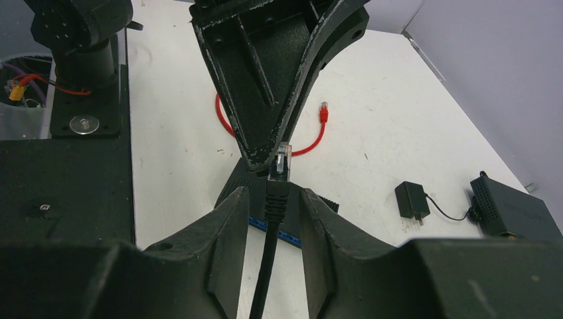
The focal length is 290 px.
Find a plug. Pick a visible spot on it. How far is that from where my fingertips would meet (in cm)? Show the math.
Where the fingertips would meet: pixel (273, 194), depth ≈ 14.9 cm
Plug: pixel (409, 193), depth ≈ 42.1 cm
Ahead = object depth - fingertip depth = 42.1 - 14.9 = 27.2 cm
Right of the fingertips ≈ 19.4 cm
Down from the fingertips ≈ 3.2 cm
Straight-line distance = √(ahead² + right² + down²) = √(27.2² + 19.4² + 3.2²) = 33.6 cm
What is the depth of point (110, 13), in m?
0.301
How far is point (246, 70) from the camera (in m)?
0.155
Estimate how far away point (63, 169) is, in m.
0.307
